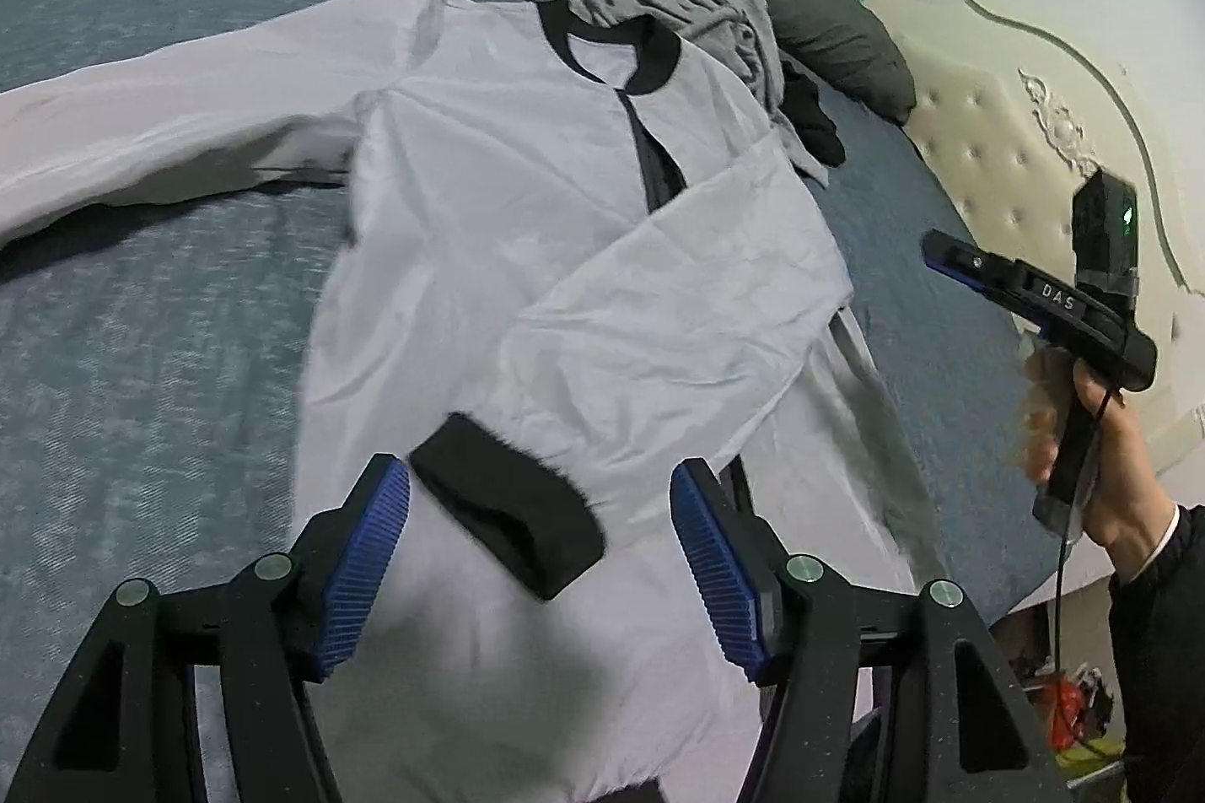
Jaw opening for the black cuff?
4.7cm

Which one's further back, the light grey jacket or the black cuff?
the light grey jacket

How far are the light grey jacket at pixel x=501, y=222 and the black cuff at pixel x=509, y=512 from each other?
17.4cm

